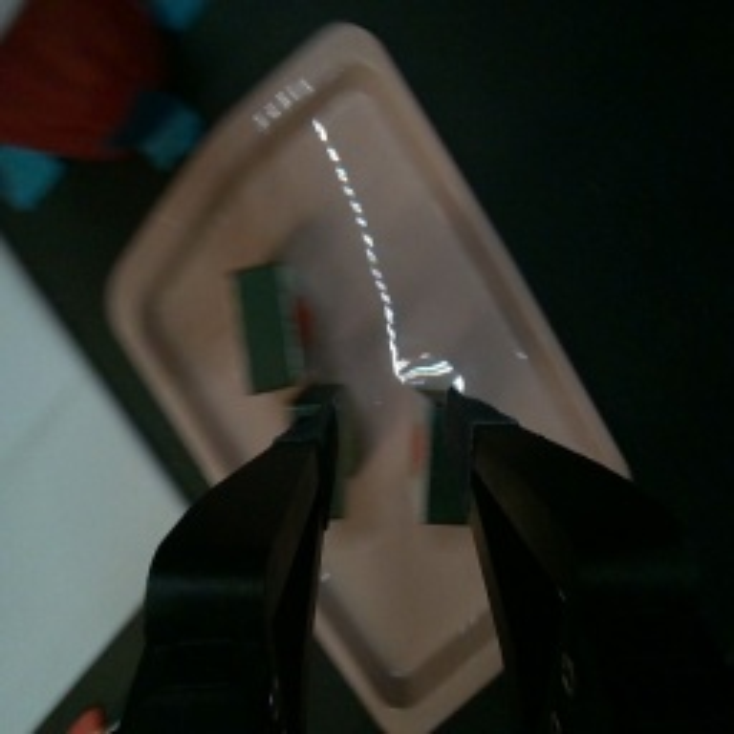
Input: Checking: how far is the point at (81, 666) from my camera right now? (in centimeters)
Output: approx. 23.4 cm
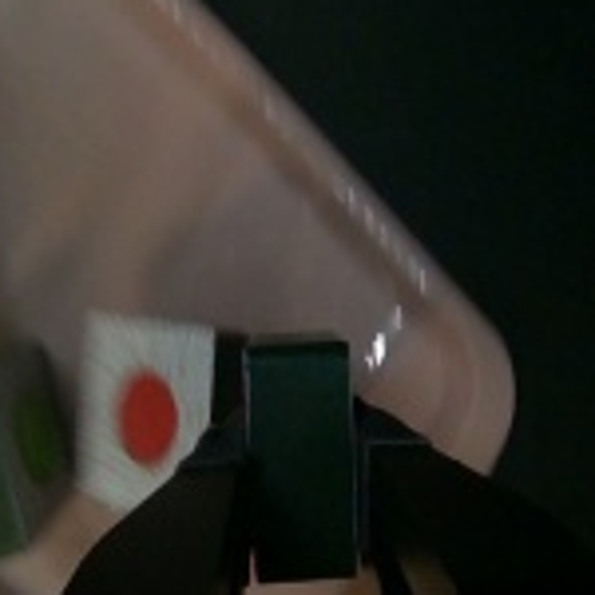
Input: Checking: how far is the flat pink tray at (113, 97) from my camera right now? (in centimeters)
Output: approx. 18.3 cm
